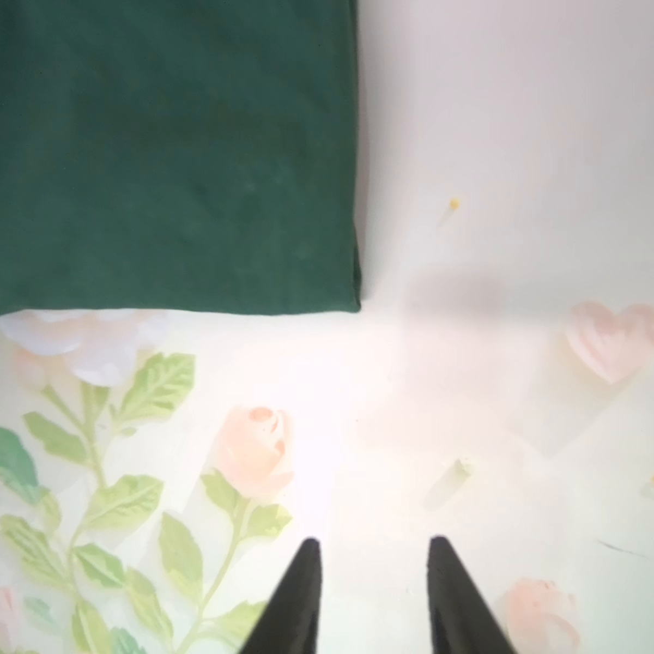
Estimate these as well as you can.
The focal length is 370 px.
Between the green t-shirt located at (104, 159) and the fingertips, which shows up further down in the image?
the fingertips
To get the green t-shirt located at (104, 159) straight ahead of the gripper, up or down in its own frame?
up
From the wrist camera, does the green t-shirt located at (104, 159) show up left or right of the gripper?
left
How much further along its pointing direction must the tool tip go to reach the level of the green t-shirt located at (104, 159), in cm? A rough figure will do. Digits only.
14
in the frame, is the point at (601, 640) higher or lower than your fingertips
lower
